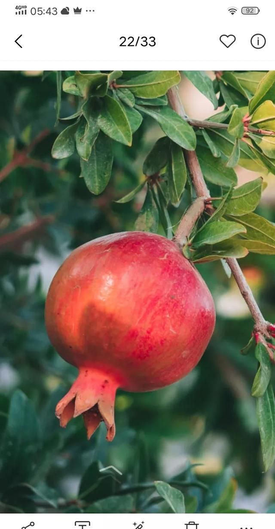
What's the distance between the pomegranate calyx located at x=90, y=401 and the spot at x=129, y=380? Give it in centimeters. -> about 2 centimeters
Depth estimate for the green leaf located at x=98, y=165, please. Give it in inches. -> about 23 inches
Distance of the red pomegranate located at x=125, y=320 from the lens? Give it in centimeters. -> about 51 centimeters
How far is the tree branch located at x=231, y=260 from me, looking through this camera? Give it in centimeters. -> about 55 centimeters
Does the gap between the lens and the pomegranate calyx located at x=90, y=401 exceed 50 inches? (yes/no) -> no
